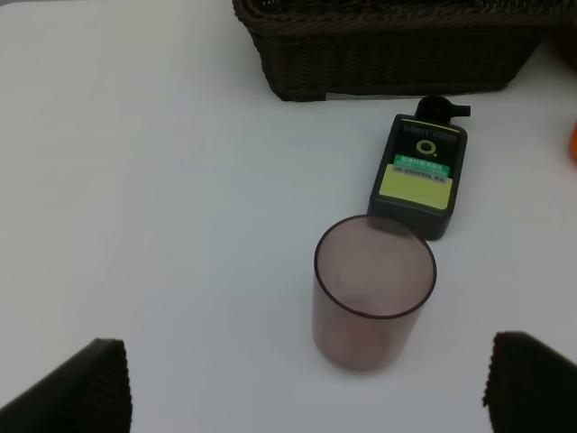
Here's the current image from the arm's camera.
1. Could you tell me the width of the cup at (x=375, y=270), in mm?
Approximately 63 millimetres
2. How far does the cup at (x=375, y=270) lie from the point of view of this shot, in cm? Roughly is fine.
Approximately 36 centimetres
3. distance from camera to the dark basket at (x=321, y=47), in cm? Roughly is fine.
Approximately 47 centimetres
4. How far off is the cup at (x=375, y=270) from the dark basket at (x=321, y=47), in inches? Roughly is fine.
Approximately 9 inches
